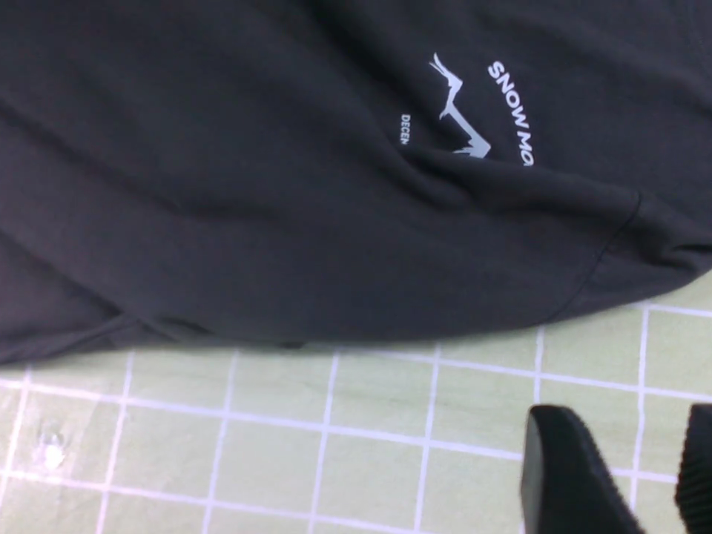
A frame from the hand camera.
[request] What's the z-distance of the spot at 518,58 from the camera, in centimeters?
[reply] 34.9 centimeters.
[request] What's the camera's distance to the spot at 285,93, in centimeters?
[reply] 35.2 centimeters.
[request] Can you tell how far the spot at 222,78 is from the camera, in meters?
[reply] 0.354 meters.
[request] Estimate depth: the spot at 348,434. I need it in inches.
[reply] 12.4 inches.
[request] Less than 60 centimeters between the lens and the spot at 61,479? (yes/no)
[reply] Yes.
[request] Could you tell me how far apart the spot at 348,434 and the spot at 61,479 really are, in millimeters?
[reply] 134 millimeters.
